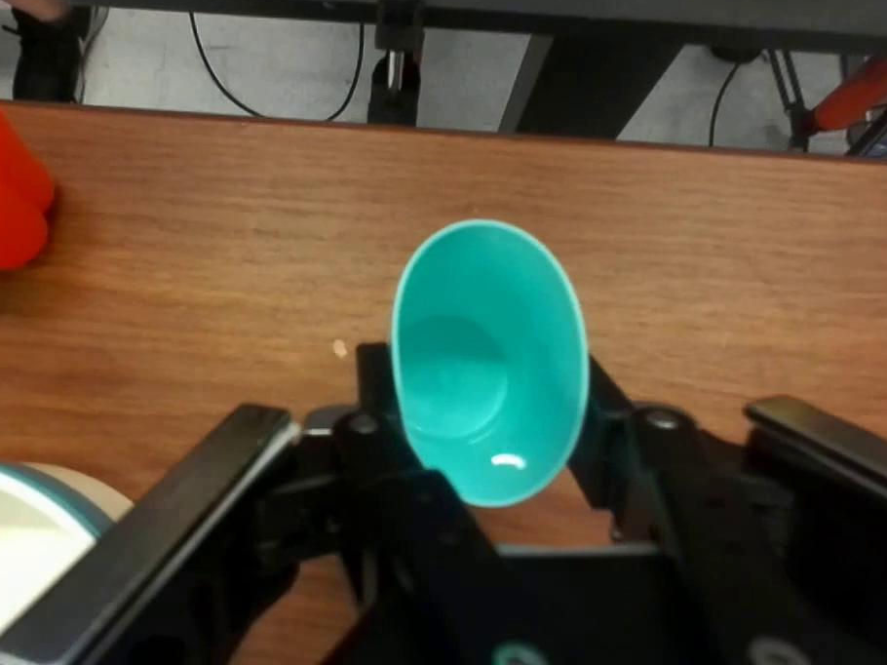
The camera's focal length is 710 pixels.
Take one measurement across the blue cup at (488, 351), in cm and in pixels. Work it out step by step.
Real span ≈ 6.1 cm
Endpoints: (470, 220), (510, 503)
Span in the image = √((510 - 470)² + (503 - 220)²) = 286 px
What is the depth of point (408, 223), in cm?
22.9
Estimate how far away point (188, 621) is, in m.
0.087
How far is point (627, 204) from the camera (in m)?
0.227
